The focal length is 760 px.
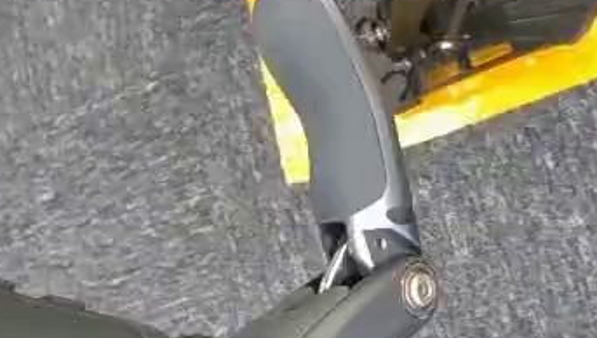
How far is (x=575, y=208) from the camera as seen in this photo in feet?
2.111

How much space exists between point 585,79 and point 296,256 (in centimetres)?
34.3

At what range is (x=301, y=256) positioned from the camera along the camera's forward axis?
0.796 meters

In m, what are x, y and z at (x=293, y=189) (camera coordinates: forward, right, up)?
(0.811, -0.003, -0.022)

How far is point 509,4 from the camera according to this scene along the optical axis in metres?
0.671

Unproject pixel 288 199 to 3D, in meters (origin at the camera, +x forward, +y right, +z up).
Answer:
(0.813, -0.009, -0.033)

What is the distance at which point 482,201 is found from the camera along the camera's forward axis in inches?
27.11

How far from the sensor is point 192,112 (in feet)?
2.935

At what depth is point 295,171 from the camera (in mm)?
813

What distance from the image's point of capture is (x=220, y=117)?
874mm

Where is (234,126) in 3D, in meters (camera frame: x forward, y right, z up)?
(0.862, -0.070, 0.048)

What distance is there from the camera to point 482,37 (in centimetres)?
68.0

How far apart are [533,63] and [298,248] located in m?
0.307

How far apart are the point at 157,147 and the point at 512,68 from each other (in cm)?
43.5

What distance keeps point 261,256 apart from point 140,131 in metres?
0.233

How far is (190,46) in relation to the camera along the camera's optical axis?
0.909 m
